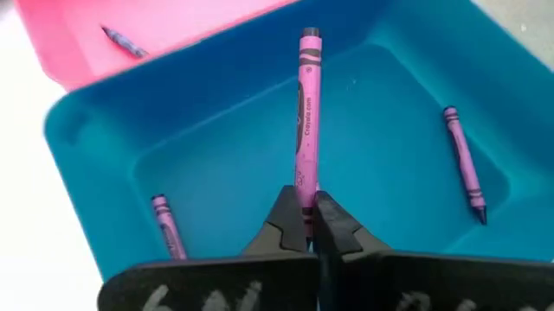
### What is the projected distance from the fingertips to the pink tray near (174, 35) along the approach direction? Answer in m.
0.157 m forward.

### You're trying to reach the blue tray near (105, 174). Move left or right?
Easy: left.

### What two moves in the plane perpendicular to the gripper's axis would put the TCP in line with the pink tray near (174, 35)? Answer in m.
The gripper should go 0.099 m to the left and 0.069 m up.

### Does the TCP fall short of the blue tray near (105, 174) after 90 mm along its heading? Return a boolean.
false

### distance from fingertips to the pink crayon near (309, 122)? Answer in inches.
That's about 1.3 in.

